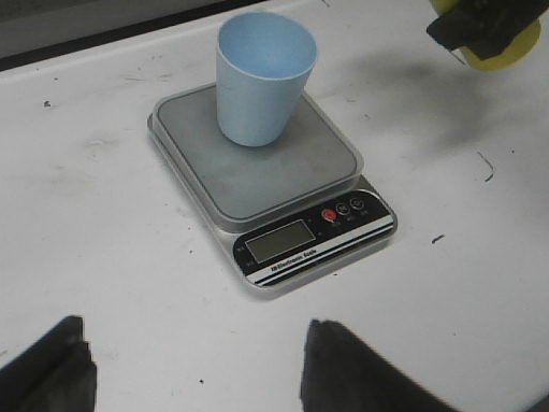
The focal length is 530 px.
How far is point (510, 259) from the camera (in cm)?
44.8
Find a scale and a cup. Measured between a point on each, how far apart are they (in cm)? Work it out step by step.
Scale: at (292, 212), depth ≈ 42.7 cm
Cup: at (265, 48), depth ≈ 42.5 cm
Gap in the image plane ≈ 13.3 cm
Depth gap = 42.7 - 42.5 = 0.2 cm
Straight-line distance = √(gap in the image plane² + depth gap²) = √(13.3² + 0.2²) = 13.3 cm
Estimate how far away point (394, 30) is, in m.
0.614
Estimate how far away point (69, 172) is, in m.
0.460
